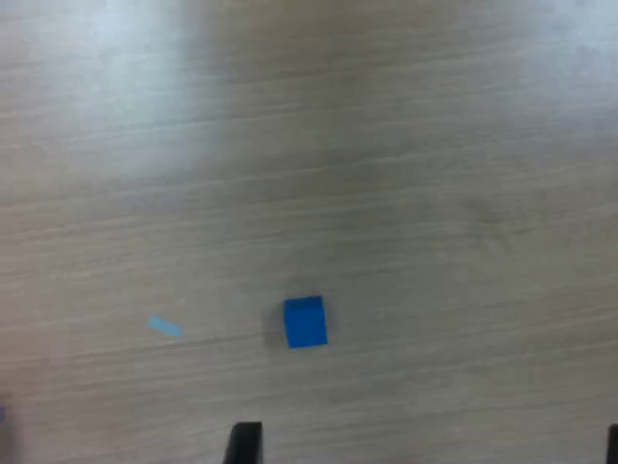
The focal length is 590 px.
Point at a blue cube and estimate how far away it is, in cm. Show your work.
Position in the image: (303, 313)
Endpoints: (302, 297), (308, 346)
Apparent size = √((308 − 302)² + (346 − 297)²) = 49 px
Real size ≈ 3.2 cm
Distance = focal length × real size ÷ apparent size = 590 × 3.2 ÷ 49 = 38.5 cm
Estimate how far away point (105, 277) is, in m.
0.387
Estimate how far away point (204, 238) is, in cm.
38.4
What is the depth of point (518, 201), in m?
0.387
